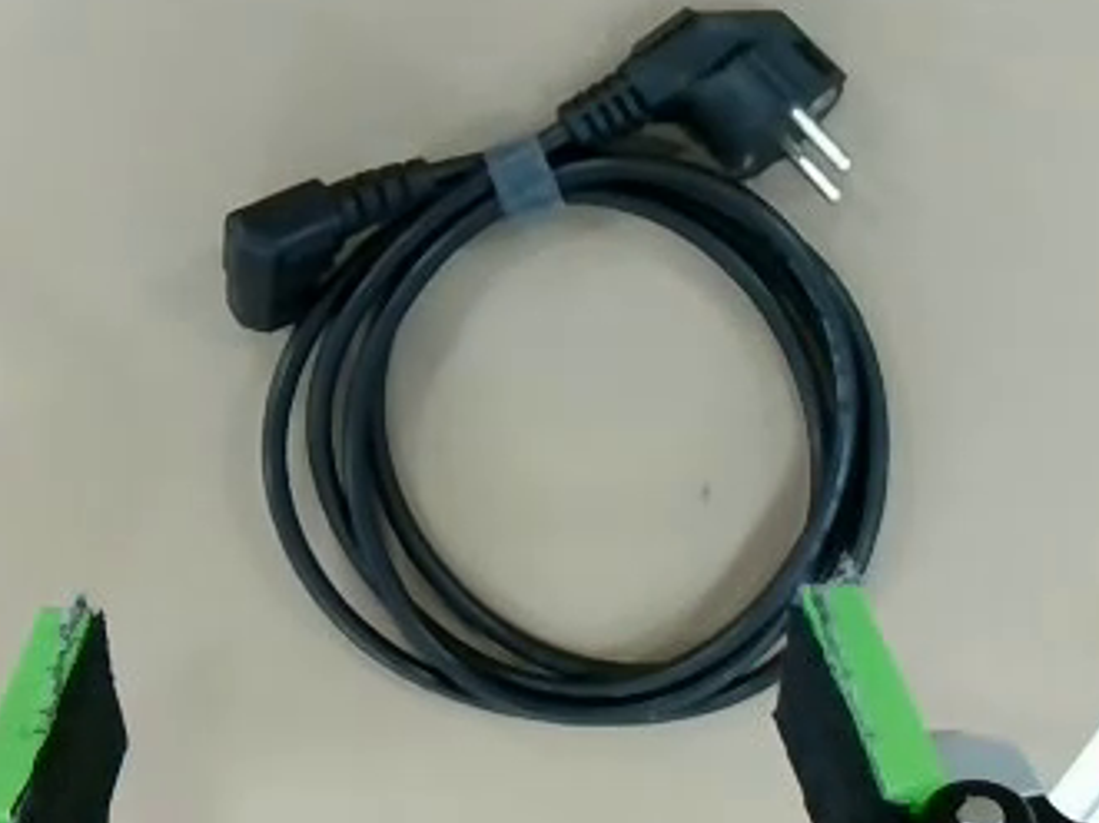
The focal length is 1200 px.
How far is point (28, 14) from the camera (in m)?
0.308
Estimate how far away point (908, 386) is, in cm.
29.4
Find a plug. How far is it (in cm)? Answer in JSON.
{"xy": [735, 77], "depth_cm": 26.6}
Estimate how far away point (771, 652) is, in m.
0.295
